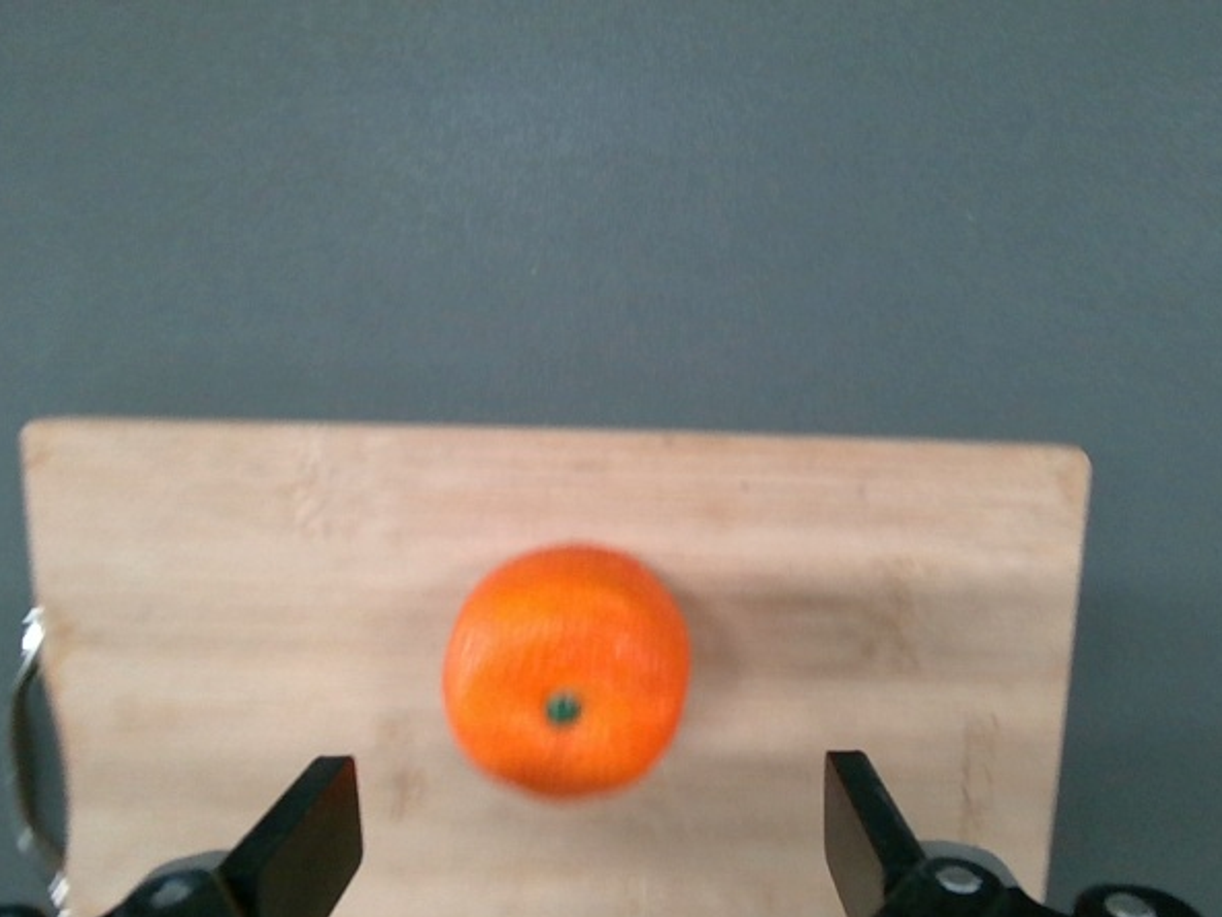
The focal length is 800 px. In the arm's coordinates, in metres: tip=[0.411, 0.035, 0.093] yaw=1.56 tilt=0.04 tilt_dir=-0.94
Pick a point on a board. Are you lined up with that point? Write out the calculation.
Board: pixel (227, 557)
Where the gripper would land: (608, 735)
Gap right in the picture ~ -0.124 m
Gap up in the picture ~ 0.037 m
Picture right, in the arm's axes = (cos(yaw), sin(yaw)) = (cos(1.56), sin(1.56)) = (0.011, 1.000)
Picture up, in the arm's axes = (-sin(yaw), cos(yaw)) = (-1.000, 0.011)
Move = gap right * picture right + gap up * picture up = -0.124 * (0.011, 1.000) + 0.037 * (-1.000, 0.011) = (-0.038, -0.124) m
Target = tip + move = (0.411, 0.035) + (-0.038, -0.124) = (0.373, -0.089) m
Distance to move = sqrt((-0.038)**2 + (-0.124)**2) = 0.130 m
Lined up (within 0.02 m)? 0.130 >= 0.02, so no
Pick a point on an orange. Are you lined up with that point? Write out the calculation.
Orange: pixel (565, 670)
Where the gripper would land: (608, 735)
Gap right in the picture ~ -0.010 m
Gap up in the picture ~ 0.017 m
Picture right, in the arm's axes = (cos(yaw), sin(yaw)) = (cos(1.56), sin(1.56)) = (0.011, 1.000)
Picture up, in the arm's axes = (-sin(yaw), cos(yaw)) = (-1.000, 0.011)
Move = gap right * picture right + gap up * picture up = -0.010 * (0.011, 1.000) + 0.017 * (-1.000, 0.011) = (-0.017, -0.010) m
Target = tip + move = (0.411, 0.035) + (-0.017, -0.010) = (0.394, 0.025) m
Distance to move = sqrt((-0.017)**2 + (-0.010)**2) = 0.01972 m
Lined up (within 0.02 m)? 0.01972 < 0.02, so yes
